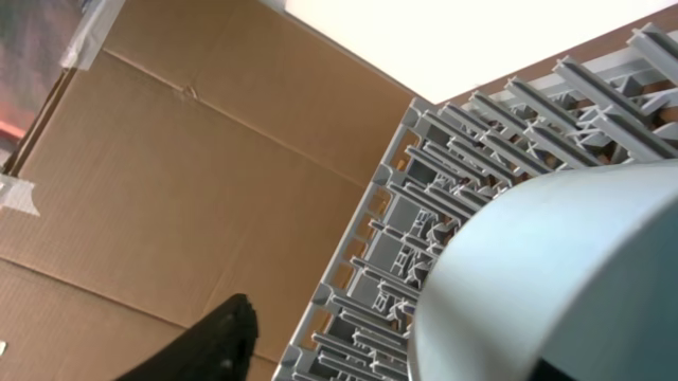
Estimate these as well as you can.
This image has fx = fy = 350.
The rack at (425, 221) lies ahead of the gripper tips, along the gripper axis, by 33.9 cm.
For the fingers to line up with the rack at (425, 221), the hand should shift 11.5 cm to the right.
